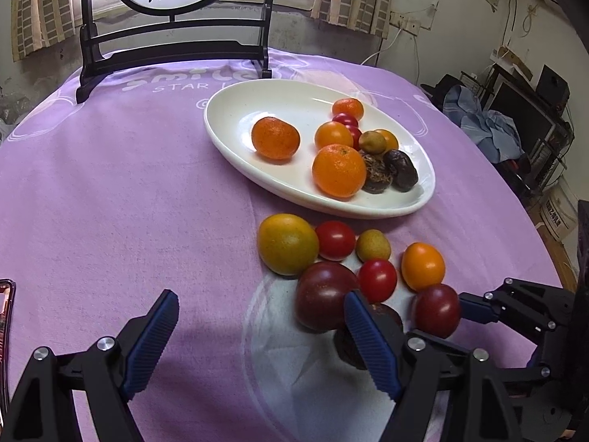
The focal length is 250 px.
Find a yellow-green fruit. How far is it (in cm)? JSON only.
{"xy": [288, 242], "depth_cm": 14.6}
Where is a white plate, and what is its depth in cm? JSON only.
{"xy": [231, 112], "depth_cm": 25.7}
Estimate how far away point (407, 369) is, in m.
0.061
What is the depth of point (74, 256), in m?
0.149
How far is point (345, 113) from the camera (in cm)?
26.0
